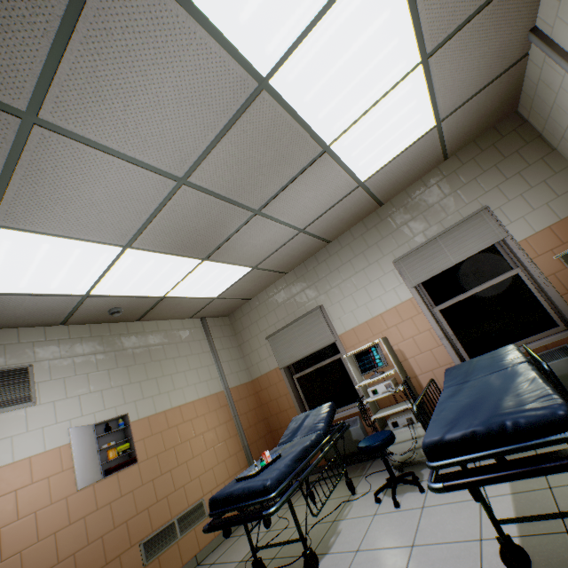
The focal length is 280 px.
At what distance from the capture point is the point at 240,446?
4.75 meters

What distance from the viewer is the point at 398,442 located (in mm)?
3469

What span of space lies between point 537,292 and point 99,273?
509 centimetres

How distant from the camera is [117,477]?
131 inches

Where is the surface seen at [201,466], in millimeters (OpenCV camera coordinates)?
(-1191, 2647, 4121)

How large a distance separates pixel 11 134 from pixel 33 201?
1.80 ft

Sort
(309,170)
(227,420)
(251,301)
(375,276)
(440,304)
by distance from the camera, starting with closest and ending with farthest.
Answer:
(309,170) < (440,304) < (375,276) < (227,420) < (251,301)

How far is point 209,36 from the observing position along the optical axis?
5.25 ft

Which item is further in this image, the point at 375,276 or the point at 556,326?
the point at 375,276

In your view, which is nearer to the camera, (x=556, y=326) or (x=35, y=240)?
(x=35, y=240)

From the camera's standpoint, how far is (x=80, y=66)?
149cm

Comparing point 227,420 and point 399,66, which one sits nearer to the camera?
point 399,66

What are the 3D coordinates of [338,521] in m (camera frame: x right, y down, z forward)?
(0.58, 2.51, 3.00)

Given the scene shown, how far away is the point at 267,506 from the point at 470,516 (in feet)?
5.24

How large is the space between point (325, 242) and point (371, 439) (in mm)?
2941

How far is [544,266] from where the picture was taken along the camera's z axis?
334 cm

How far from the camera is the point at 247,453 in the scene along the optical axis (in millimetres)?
4734

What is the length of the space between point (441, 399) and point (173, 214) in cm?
291

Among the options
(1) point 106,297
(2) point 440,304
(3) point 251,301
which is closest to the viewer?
(1) point 106,297

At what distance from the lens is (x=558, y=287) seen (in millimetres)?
3266

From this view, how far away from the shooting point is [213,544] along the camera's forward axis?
12.1 feet

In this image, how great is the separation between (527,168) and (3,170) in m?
5.10

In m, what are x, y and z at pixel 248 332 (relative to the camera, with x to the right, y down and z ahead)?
(-0.72, 0.99, 5.83)
